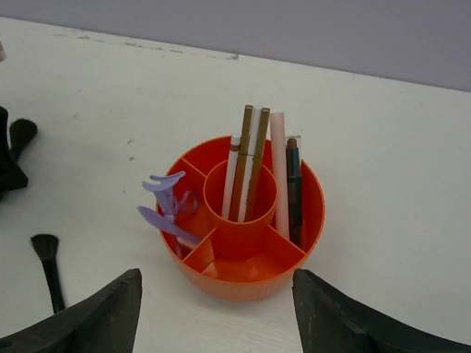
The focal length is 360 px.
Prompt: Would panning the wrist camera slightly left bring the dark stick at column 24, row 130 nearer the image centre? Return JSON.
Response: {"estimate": "yes"}

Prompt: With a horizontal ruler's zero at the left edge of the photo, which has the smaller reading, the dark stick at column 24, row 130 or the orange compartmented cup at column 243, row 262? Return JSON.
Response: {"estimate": "the dark stick"}

